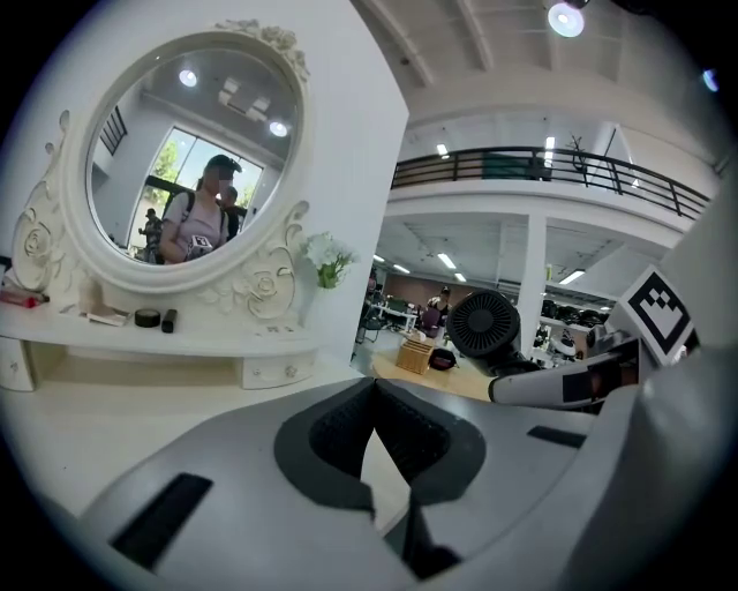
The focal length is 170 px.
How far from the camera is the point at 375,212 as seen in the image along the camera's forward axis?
26.90 inches

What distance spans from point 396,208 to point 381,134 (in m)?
2.639

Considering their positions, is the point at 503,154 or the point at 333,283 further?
the point at 503,154

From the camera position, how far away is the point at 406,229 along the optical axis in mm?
3956

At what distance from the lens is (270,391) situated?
284 mm

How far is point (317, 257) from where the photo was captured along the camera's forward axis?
0.386 meters

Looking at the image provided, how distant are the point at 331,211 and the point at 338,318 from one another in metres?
0.361

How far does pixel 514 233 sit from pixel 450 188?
5.287 feet

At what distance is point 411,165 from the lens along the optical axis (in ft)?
10.026

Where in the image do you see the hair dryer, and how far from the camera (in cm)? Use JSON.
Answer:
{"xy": [486, 326], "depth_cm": 14.5}

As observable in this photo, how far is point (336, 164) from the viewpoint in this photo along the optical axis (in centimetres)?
46.8

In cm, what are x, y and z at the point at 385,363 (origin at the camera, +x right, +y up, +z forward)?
(6.0, -29.4, 70.9)

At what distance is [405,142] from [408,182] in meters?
0.890

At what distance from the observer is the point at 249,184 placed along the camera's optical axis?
30.6 cm

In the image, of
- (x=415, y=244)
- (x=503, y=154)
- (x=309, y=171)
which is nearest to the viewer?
(x=309, y=171)

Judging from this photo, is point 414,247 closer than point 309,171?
No

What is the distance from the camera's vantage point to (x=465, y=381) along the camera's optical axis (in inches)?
25.09

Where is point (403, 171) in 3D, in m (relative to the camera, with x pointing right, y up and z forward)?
(0.649, 2.536, 3.148)
